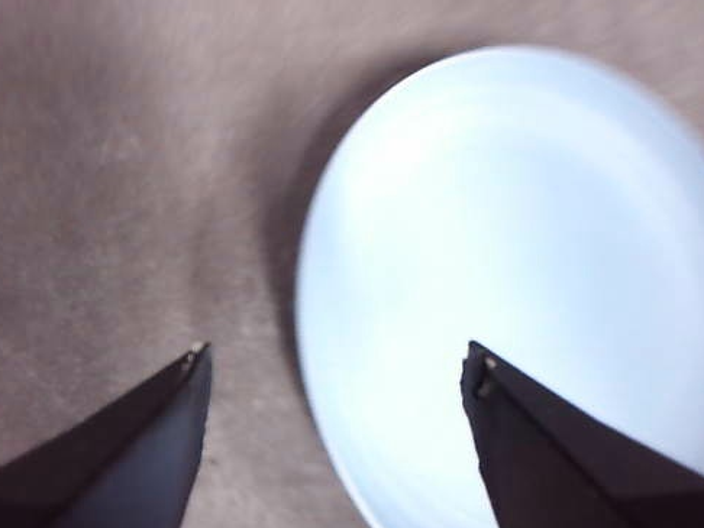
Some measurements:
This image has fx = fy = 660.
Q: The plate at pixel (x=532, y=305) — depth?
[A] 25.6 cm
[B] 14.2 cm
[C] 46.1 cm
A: [A]
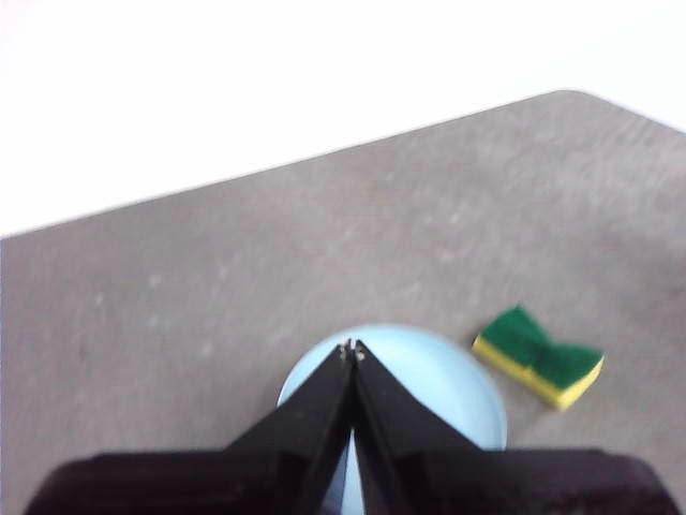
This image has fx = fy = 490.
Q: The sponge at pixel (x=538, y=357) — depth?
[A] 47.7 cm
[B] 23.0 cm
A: [A]
